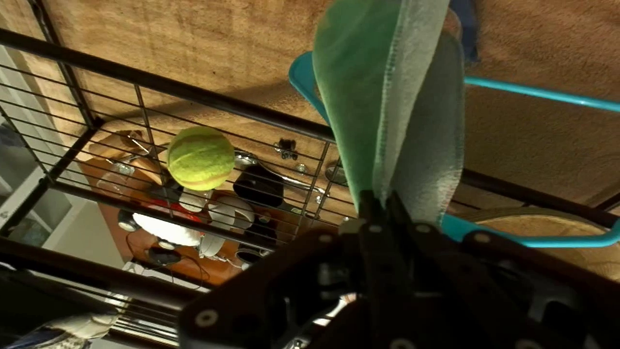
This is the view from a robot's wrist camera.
Depth to point (155, 212), please. Round it. 0.56 meters
How far off is point (49, 316) from whoever took this picture? Round it. 0.20 meters
Tell me how far into the scene point (583, 62) sits, measured from the camera. Round it. 0.36 meters
Does point (519, 150) fall at a range of less than 0.3 meters from the camera? (yes/no) No
Point (225, 51) or point (525, 192): which one is nearer the camera? Point (525, 192)
